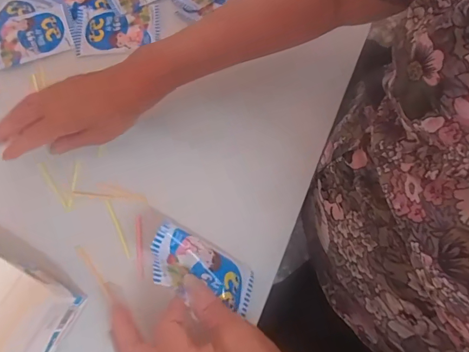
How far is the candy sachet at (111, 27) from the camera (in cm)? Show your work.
Endpoints: (73, 34), (159, 27)
Real size ~ 10.7 cm
Apparent size = sqrt((159 - 73)**2 + (34 - 27)**2) = 86 px
Focal length ~ 380 px
Distance = focal length * real size / apparent size = 380 * 10.7 / 86 = 47.3 cm
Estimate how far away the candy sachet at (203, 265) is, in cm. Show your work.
Endpoints: (150, 247), (253, 285)
Real size ~ 9.2 cm
Apparent size = sqrt((253 - 150)**2 + (285 - 247)**2) = 110 px
Distance = focal length * real size / apparent size = 380 * 9.2 / 110 = 31.8 cm
